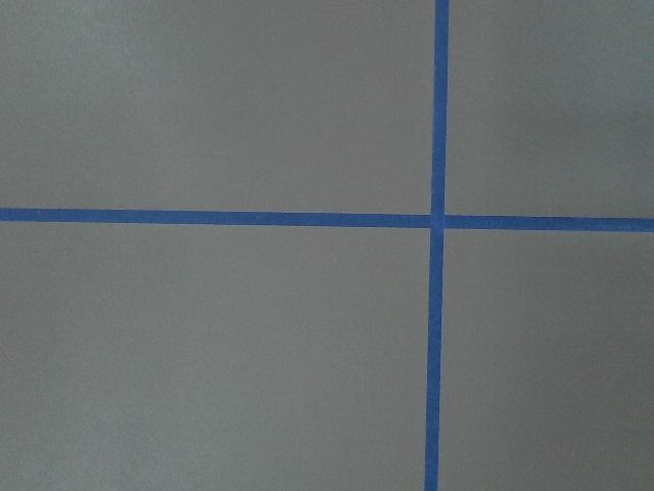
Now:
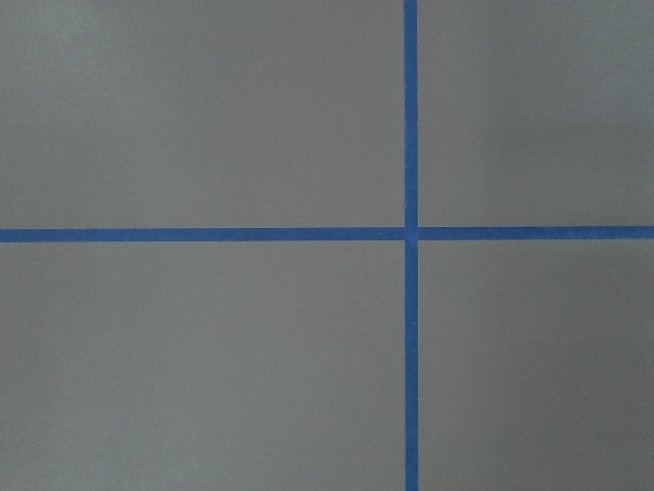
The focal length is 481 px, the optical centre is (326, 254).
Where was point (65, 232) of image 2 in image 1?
[82, 213]
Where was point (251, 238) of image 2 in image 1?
[273, 223]
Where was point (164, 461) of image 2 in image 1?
[178, 449]
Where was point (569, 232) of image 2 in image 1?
[601, 224]
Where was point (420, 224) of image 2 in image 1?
[447, 212]
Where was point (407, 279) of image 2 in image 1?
[431, 268]
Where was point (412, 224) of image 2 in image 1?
[438, 212]
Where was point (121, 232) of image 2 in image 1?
[139, 214]
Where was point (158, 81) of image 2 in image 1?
[180, 59]
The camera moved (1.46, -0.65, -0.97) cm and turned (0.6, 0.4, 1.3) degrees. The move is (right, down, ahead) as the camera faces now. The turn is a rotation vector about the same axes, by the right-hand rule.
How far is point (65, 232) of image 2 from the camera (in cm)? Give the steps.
Match in image 1: (82, 213)
Lens distortion: small
With the camera's turn undone = (82, 213) rotated by (-0.6, -0.4, -1.3) degrees = (77, 224)
Shift in x = 77 - 65 = 12 px
Pixels from centre = 77 - 326 = -249 px
Depth = (focal length * move right - pixels from centre * move ahead) / shift = (481 * 1.46 - (-249) * (-0.97)) / 12 = (702.26 - 241.53) / 12 = 460.73 / 12 = 38.4 cm
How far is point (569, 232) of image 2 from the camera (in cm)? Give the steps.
Match in image 1: (601, 224)
Lens distortion: small
With the camera's turn undone = (601, 224) rotated by (-0.6, -0.4, -1.3) degrees = (596, 223)
Shift in x = 596 - 569 = 27 px
Pixels from centre = 596 - 326 = 270 px
Depth = (focal length * move right - pixels from centre * move ahead) / shift = (481 * 1.46 - 270 * (-0.97)) / 27 = (702.26 - (-261.9)) / 27 = 964.16 / 27 = 35.7 cm
